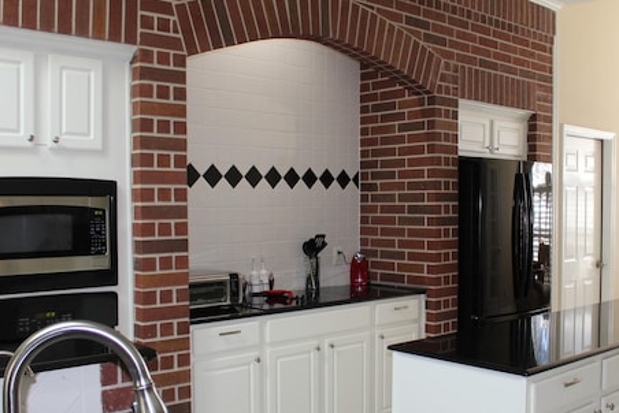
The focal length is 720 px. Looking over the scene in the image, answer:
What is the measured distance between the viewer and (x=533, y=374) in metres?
2.32

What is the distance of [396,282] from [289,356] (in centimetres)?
119

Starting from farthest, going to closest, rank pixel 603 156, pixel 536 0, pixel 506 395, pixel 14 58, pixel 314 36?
pixel 603 156
pixel 536 0
pixel 314 36
pixel 14 58
pixel 506 395

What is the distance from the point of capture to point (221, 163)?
13.6 ft

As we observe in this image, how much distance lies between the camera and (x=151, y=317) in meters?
3.17

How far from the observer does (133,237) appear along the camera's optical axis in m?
3.18

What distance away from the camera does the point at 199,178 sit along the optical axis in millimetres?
4026

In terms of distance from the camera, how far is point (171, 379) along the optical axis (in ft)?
10.6

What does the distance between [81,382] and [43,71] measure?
1.25 meters

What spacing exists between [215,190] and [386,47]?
1.29 m

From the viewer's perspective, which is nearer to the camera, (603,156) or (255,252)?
(255,252)

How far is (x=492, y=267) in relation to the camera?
4568mm

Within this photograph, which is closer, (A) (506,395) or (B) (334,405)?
(A) (506,395)

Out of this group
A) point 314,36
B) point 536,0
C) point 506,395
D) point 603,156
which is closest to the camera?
point 506,395

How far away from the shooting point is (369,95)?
4.88m

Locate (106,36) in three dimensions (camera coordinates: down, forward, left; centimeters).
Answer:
(-70, 303, 83)

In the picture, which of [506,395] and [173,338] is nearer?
[506,395]

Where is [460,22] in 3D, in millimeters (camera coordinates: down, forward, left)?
(-1193, 4679, -982)

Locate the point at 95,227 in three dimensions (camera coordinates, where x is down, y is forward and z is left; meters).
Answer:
(0.09, 3.05, 0.89)

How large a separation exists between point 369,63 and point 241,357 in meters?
1.93

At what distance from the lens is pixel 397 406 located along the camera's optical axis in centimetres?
272

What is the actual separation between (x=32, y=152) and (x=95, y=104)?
0.33 m

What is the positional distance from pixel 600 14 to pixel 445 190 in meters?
2.83
